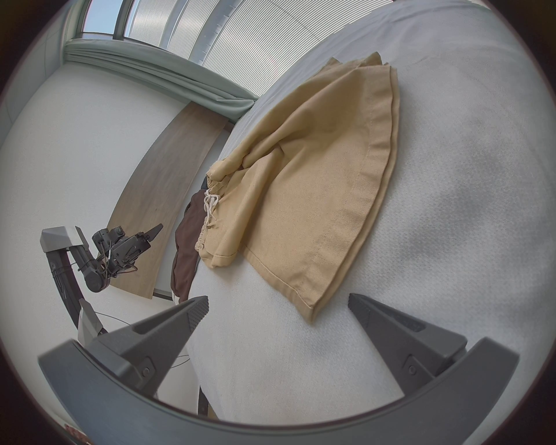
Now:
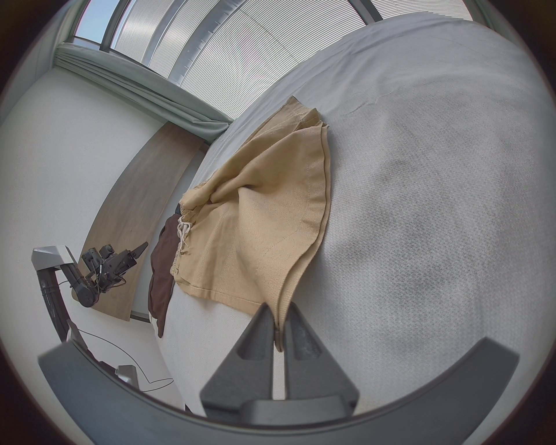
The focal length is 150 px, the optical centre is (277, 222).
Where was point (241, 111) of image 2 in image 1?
[266, 89]
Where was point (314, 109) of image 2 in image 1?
[376, 53]
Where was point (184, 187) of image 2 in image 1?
[211, 163]
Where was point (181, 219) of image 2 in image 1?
[208, 192]
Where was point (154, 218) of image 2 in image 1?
[179, 196]
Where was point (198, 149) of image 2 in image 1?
[223, 128]
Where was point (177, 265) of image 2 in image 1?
[202, 240]
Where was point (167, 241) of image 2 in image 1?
[193, 216]
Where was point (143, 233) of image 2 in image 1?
[168, 211]
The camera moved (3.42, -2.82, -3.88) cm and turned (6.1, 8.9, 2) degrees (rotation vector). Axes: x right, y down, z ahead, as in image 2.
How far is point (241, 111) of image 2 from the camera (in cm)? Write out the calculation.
Match in image 1: (266, 89)
Lens distortion: too large to triangulate
Estimated depth: about 104.8 cm
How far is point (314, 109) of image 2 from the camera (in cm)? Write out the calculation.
Match in image 1: (376, 53)
Lens distortion: too large to triangulate
Estimated depth: about 14.7 cm
